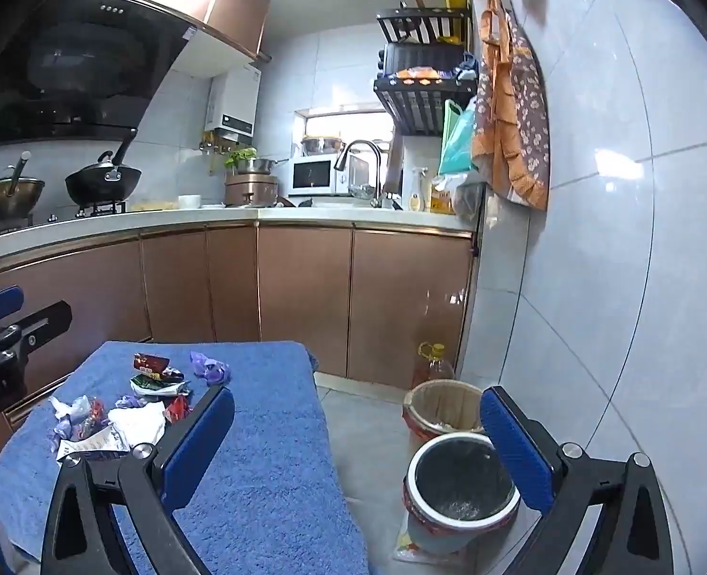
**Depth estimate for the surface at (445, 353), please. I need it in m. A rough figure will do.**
The surface at (445, 353) sits about 0.99 m away.

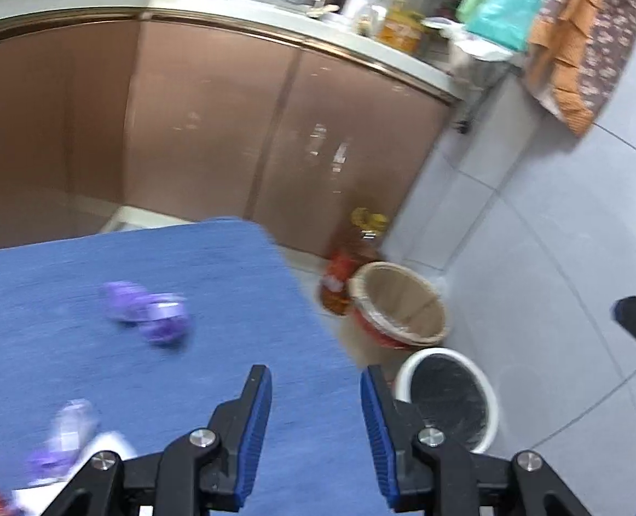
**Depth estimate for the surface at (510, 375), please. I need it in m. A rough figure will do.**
The surface at (510, 375) sits about 0.60 m away.

